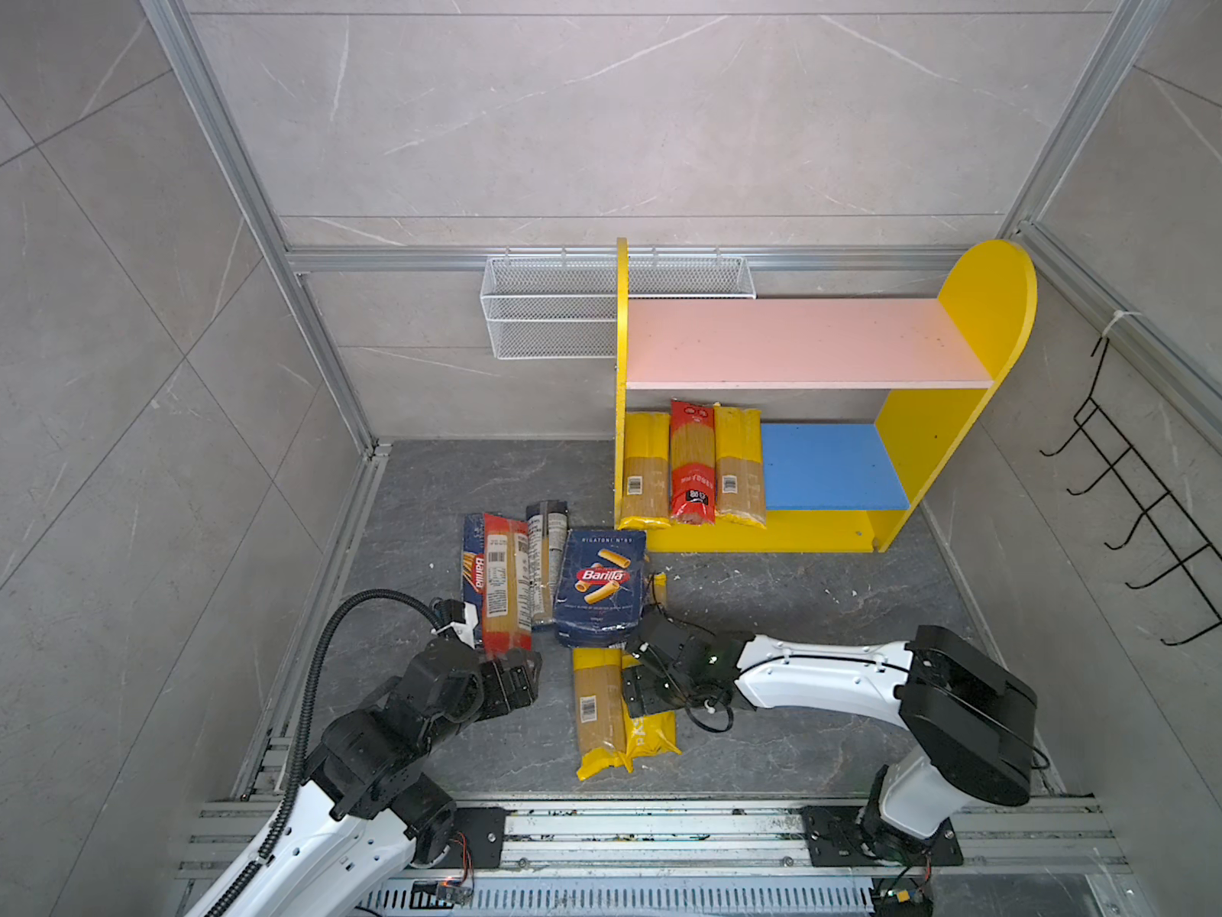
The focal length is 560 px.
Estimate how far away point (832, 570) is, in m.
1.02
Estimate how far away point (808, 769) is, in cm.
81.3
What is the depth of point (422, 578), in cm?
101.1
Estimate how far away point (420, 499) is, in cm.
113.0
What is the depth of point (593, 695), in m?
0.85
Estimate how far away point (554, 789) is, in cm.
79.5
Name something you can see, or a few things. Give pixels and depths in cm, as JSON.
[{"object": "yellow spaghetti pack top", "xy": [646, 439], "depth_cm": 99.7}, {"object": "aluminium base rail", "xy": [474, 856], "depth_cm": 73.3}]
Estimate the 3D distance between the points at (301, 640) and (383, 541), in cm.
21.8
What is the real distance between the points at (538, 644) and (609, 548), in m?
0.20
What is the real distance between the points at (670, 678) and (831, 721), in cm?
35.1
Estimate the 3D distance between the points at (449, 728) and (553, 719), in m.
0.30
